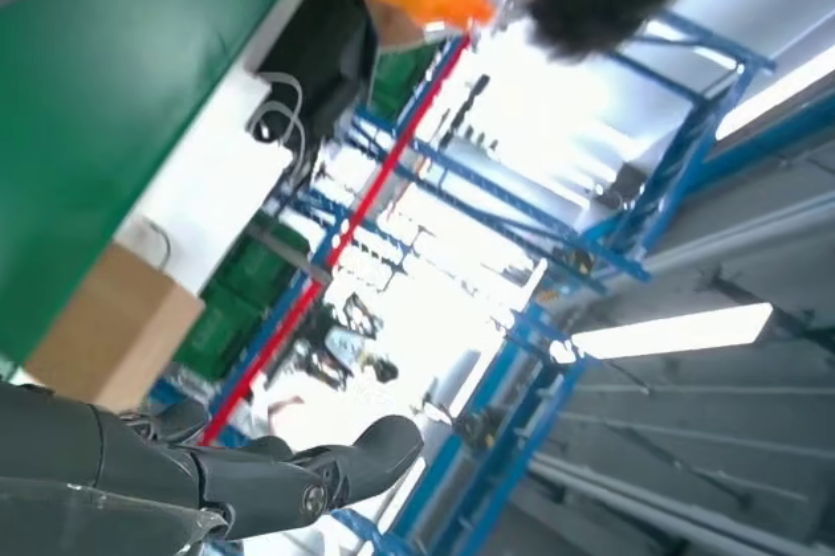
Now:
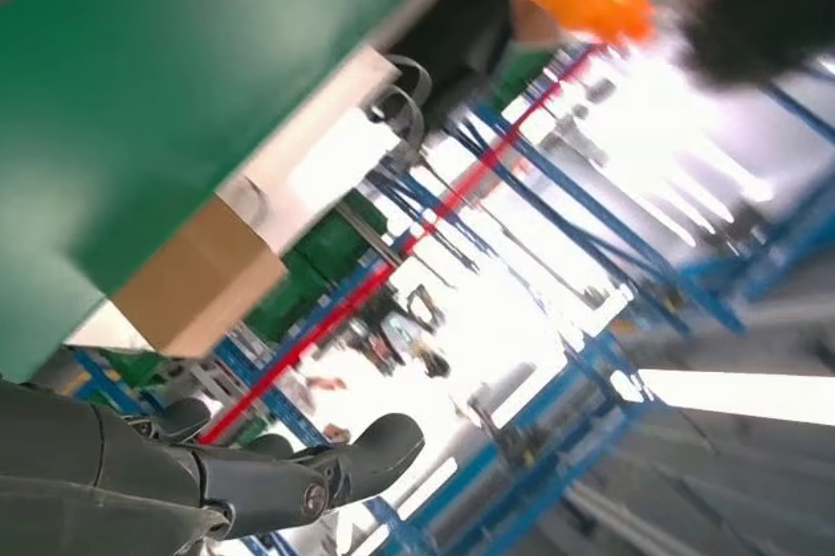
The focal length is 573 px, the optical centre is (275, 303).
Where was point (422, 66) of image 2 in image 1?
[297, 81]
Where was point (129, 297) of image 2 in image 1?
[42, 359]
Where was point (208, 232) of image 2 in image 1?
[114, 281]
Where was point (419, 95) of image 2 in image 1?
[299, 110]
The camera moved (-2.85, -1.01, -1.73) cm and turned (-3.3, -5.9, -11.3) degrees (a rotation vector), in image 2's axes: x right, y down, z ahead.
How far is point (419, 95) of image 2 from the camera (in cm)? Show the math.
Same point in image 1: (299, 110)
Lens distortion: small
Corrected for the turn = (299, 110) rotated by (3.3, 5.9, 11.3) degrees = (402, 85)
Disparity in x = 402 - 419 = -17 px
Pixels from centre = 402 - 275 = 127 px
Depth = (focal length * move right - pixels from centre * move ahead) / disparity = (573 * (-2.85) - 127 * (-1.73)) / (-17) = (-1633.05 - (-219.71)) / (-17) = -1413.34 / (-17) = 83.1 cm
